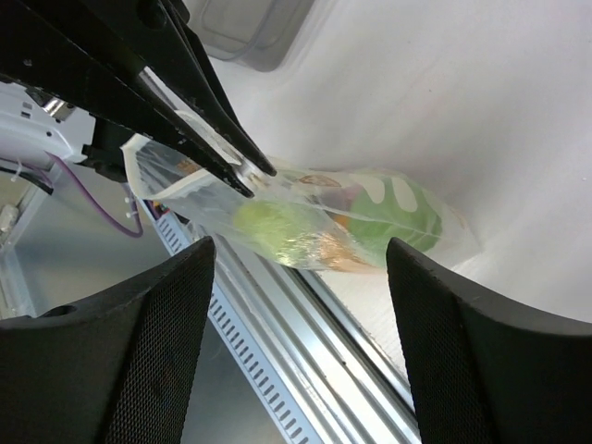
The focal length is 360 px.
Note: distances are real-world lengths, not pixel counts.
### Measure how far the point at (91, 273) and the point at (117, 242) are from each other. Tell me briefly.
Around 8.3cm.

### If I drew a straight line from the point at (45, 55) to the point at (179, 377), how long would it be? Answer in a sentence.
The distance is about 11.0cm.

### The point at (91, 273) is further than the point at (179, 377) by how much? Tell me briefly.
52.5cm.

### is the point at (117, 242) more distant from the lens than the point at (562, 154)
Yes

